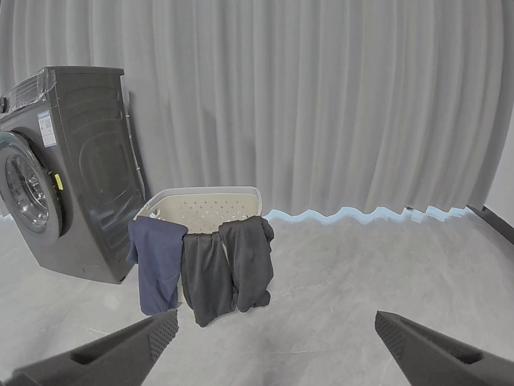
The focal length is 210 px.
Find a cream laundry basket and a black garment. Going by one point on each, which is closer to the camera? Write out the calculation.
Cream laundry basket: pixel (201, 210), depth ~ 79.5 cm
Black garment: pixel (206, 278), depth ~ 56.0 cm
Compare the depths: 56.0 < 79.5
Closer: black garment
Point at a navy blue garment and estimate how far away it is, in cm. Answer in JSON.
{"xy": [157, 240], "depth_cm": 52.4}
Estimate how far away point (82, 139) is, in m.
0.561
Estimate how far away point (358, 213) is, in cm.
129.5
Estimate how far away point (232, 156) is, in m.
1.066
